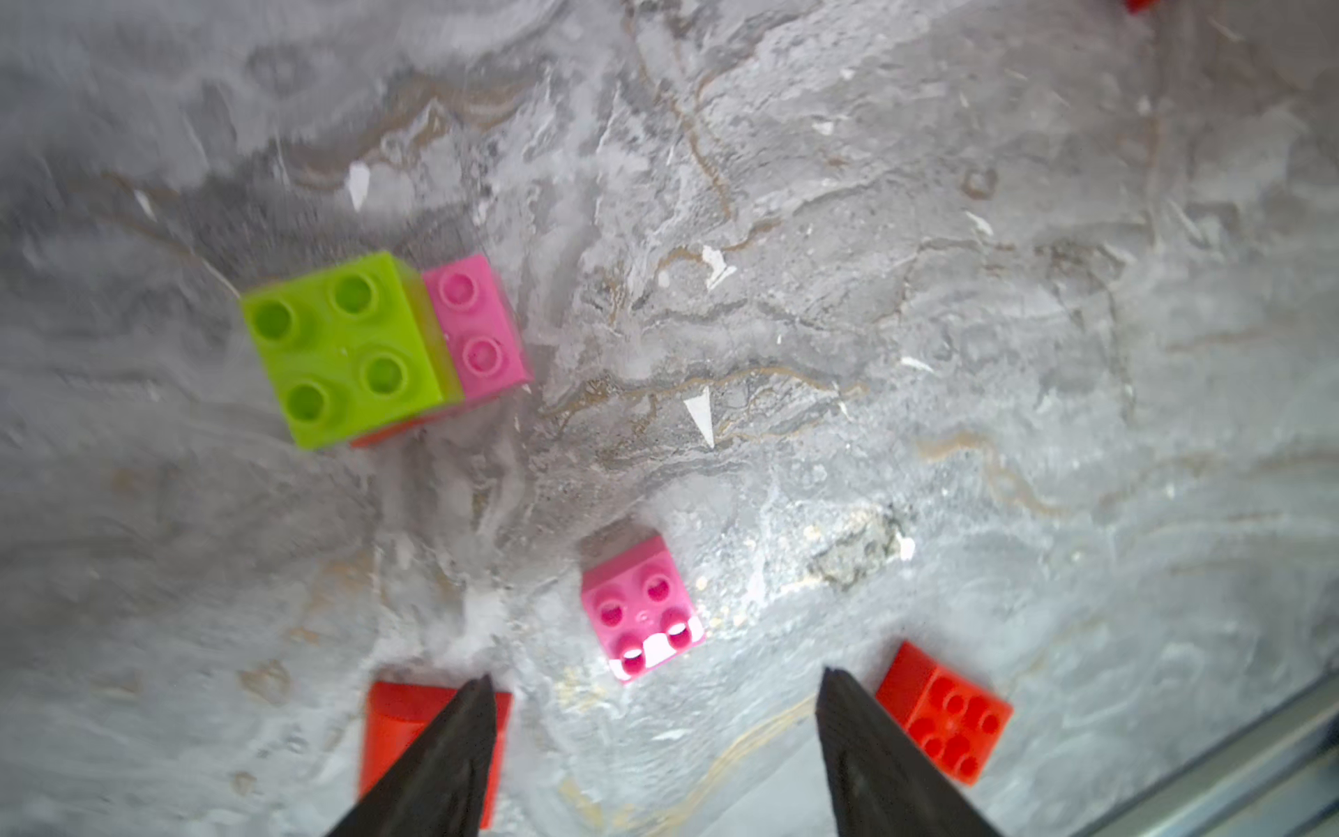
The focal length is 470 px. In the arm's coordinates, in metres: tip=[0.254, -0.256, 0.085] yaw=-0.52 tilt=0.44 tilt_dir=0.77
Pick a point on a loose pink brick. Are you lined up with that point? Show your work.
Loose pink brick: pixel (642, 609)
Spot straight below the gripper: (636, 595)
Gap right in the picture ≈ 0.002 m
Gap up in the picture ≈ -0.006 m
Picture right, in the arm's axes = (cos(yaw), sin(yaw)) = (cos(-0.52), sin(-0.52)) = (0.868, -0.497)
Picture up, in the arm's axes = (-sin(yaw), cos(yaw)) = (0.497, 0.868)
Move = gap right · picture right + gap up · picture up = 0.002 · (0.868, -0.497) + (-0.006) · (0.497, 0.868) = (-0.001, -0.006) m
New position = tip + move = (0.254, -0.256) + (-0.001, -0.006) = (0.253, -0.262) m
Length of the move = √((-0.001)² + (-0.006)²) = 0.006 m
Lined up (within 0.02 m)? 0.006 < 0.02, so yes
